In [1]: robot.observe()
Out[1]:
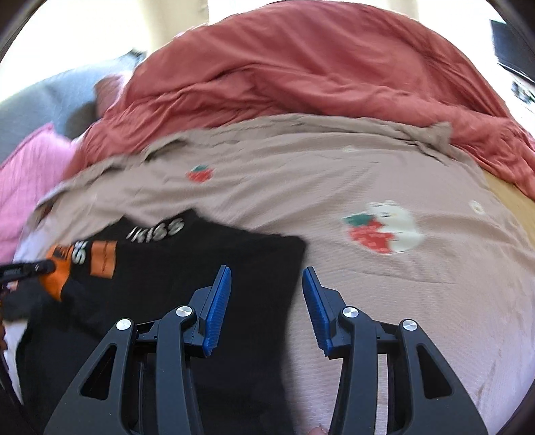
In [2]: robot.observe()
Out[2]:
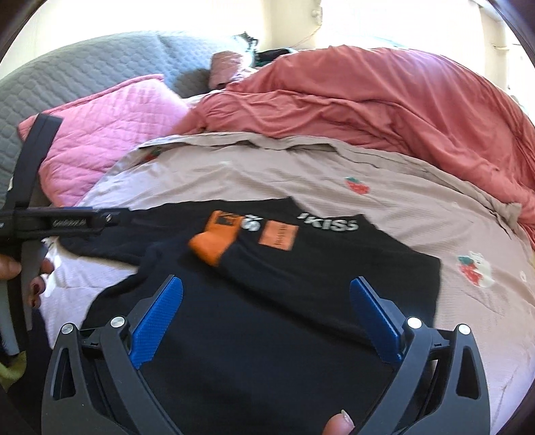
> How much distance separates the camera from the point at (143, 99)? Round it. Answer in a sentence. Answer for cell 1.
Measured from the camera, the point at (143, 99) is 0.46 m away.
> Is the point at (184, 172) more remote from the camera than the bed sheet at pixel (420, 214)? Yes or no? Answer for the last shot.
yes
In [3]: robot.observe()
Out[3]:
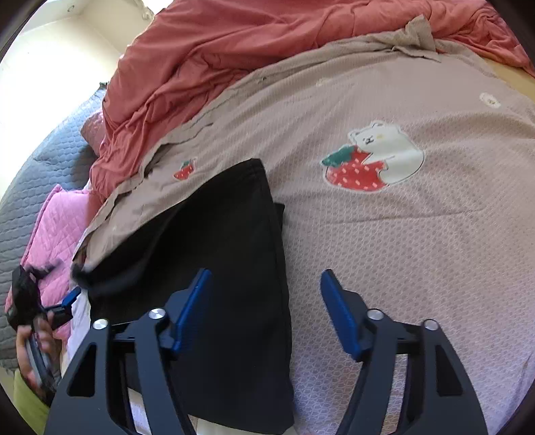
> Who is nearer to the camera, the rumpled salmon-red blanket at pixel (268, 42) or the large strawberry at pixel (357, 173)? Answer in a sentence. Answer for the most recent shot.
Of the rumpled salmon-red blanket at pixel (268, 42) and the large strawberry at pixel (357, 173), the one in front from the camera's view is the large strawberry.
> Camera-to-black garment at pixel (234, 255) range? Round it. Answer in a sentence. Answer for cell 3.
The z-distance from the camera to the black garment at pixel (234, 255) is 0.18 m.
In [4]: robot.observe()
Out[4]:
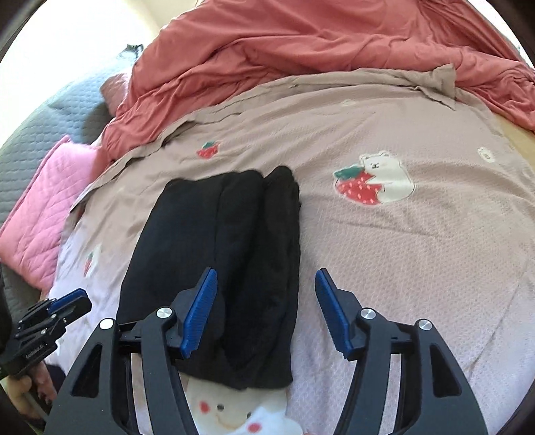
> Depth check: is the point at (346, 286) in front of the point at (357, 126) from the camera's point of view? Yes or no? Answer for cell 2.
yes
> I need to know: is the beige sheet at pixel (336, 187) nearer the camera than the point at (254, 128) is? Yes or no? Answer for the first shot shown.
yes
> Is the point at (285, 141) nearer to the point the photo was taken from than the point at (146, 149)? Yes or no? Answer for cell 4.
yes
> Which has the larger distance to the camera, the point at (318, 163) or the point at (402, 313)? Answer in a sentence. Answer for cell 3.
Comparing the point at (402, 313) and the point at (318, 163), the more distant object is the point at (318, 163).
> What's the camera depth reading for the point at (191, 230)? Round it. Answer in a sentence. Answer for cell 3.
The z-distance from the camera to the point at (191, 230) is 0.20 m.
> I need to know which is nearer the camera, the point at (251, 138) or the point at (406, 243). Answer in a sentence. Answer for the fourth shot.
Of the point at (406, 243) and the point at (251, 138), the one nearer the lens is the point at (406, 243).
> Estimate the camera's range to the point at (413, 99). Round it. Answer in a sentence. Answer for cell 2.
The point at (413, 99) appears at a camera distance of 0.43 m.
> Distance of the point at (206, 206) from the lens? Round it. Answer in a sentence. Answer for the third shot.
The depth of the point at (206, 206) is 0.20 m.
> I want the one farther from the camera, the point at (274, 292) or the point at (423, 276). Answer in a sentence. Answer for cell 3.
Comparing the point at (274, 292) with the point at (423, 276), the object at greater depth is the point at (274, 292).
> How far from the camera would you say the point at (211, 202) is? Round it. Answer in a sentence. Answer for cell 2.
The distance between the lens and the point at (211, 202) is 0.36 m.
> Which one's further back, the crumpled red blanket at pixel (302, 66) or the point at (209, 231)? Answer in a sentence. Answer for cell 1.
Between the crumpled red blanket at pixel (302, 66) and the point at (209, 231), the object deeper in the scene is the crumpled red blanket at pixel (302, 66).
